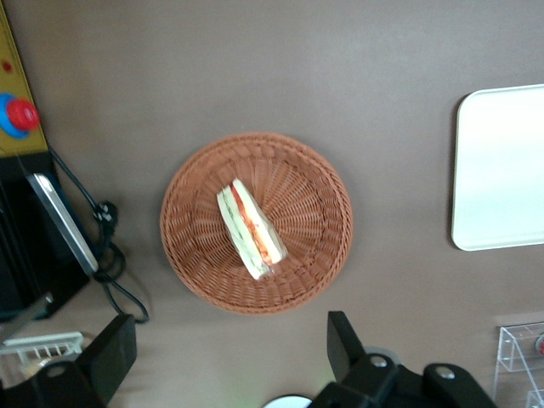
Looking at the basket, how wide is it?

29.2 cm

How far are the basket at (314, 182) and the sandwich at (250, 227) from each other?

12.8 cm

